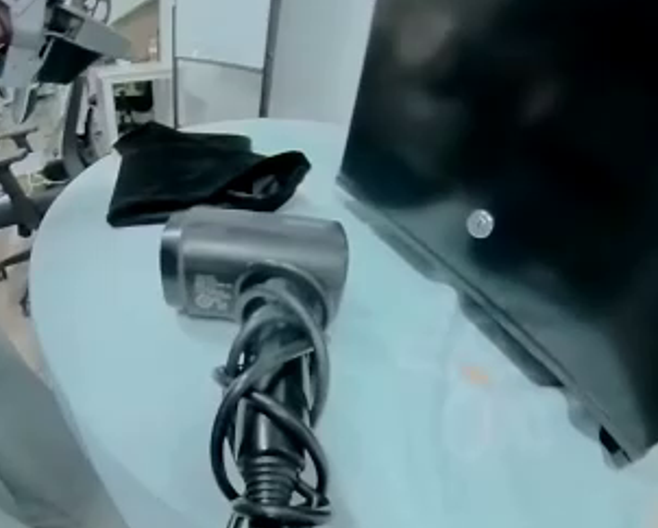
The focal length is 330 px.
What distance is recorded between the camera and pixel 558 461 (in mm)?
180

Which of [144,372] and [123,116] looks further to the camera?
[123,116]

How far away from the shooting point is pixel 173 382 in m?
0.165

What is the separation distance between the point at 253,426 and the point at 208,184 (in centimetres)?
31.9

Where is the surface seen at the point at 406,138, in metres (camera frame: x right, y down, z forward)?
(0.072, -0.117, 0.317)

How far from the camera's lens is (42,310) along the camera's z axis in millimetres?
185

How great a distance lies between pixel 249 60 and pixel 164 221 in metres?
1.170

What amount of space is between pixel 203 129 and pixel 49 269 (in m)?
0.525

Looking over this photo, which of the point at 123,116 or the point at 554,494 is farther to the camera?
the point at 123,116

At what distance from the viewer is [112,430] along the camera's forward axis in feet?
0.425

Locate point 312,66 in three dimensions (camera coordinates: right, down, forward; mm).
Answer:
(-45, -863, 1425)

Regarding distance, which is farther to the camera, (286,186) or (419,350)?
(286,186)

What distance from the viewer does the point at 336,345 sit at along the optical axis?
0.736 ft

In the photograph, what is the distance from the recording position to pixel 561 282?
21.7 cm

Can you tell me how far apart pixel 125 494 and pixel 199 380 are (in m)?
0.076

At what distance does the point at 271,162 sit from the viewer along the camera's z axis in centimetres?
37.8

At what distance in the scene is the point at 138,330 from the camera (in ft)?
0.630

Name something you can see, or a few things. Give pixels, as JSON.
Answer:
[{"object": "cord", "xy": [266, 430]}, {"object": "hair dryer", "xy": [251, 267]}]
